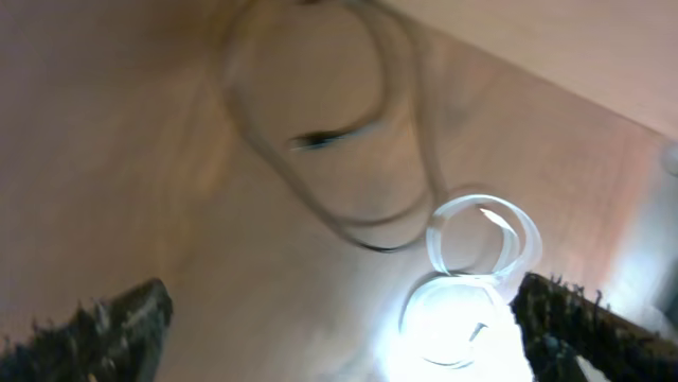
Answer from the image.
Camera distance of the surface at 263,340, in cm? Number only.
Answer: 36.6
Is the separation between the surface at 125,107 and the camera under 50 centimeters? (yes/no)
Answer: Yes.
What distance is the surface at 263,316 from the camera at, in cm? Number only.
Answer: 36.6
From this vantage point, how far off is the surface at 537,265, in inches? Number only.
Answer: 15.0
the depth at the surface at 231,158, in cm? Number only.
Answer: 36.5
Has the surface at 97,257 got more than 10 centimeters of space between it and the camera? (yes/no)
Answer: Yes.
